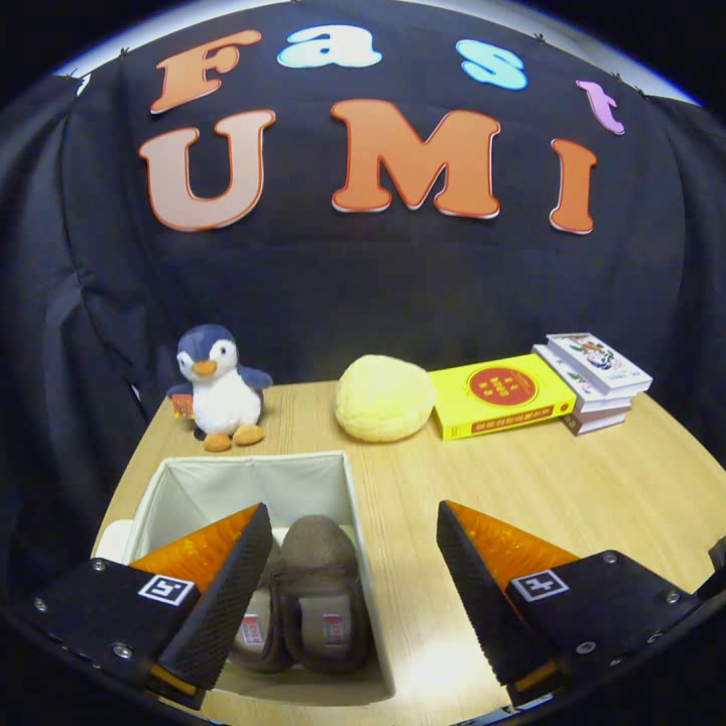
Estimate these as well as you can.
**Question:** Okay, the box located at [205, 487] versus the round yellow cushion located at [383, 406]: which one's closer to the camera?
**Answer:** The box

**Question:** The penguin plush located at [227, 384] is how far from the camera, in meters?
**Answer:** 0.511 meters

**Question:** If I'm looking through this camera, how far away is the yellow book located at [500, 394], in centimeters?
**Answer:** 57.0 centimeters

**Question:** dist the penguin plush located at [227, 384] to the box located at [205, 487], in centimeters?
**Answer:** 24.2 centimeters

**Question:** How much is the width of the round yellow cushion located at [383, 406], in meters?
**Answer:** 0.159 meters

